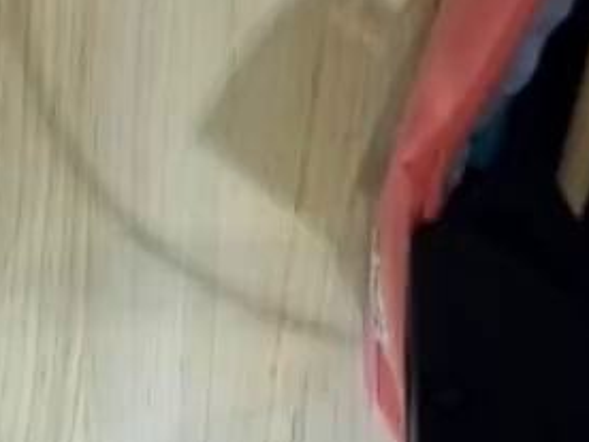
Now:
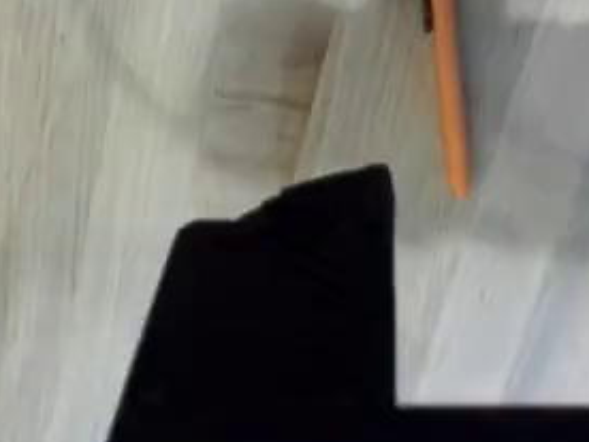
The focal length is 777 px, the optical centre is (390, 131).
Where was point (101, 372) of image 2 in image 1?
out of view
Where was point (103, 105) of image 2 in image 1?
out of view
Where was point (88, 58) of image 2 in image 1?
out of view
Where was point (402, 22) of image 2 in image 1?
out of view
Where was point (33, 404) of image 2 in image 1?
out of view
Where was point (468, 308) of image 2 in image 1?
out of view
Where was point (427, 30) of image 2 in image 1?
out of view
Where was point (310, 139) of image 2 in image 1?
out of view
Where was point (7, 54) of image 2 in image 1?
out of view
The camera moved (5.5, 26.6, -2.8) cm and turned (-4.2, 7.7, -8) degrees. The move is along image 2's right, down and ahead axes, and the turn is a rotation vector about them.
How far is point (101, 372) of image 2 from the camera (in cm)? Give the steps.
Same point in image 1: out of view, so can't triangulate
Estimated depth ≈ 40.4 cm
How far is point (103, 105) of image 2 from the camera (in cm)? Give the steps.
Same point in image 1: out of view, so can't triangulate
Estimated depth ≈ 36.4 cm
